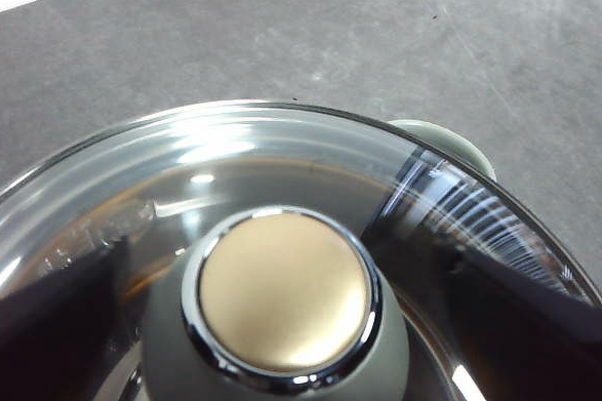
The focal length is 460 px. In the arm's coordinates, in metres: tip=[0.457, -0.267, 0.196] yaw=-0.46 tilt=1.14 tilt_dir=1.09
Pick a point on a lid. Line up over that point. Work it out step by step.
Lid: at (254, 217)
Going straight down, the gripper lands at: (281, 249)
Offset right in the picture ≈ -0.007 m
Offset up in the picture ≈ -0.001 m
Picture right, in the arm's axes = (cos(yaw), sin(yaw)) = (cos(-0.46), sin(-0.46)) = (0.896, -0.444)
Picture up, in the arm's axes = (-sin(yaw), cos(yaw)) = (0.444, 0.896)
Move = offset right × picture right + offset up × picture up = -0.007 × (0.896, -0.444) + (-0.001) × (0.444, 0.896) = (-0.007, 0.002) m
Goal = tip + move = (0.457, -0.267) + (-0.007, 0.002) = (0.450, -0.265) m
Distance to move = √((-0.007)² + 0.002²) = 0.007 m
Lined up to begin with (within 0.02 m)? 0.007 < 0.02, so yes
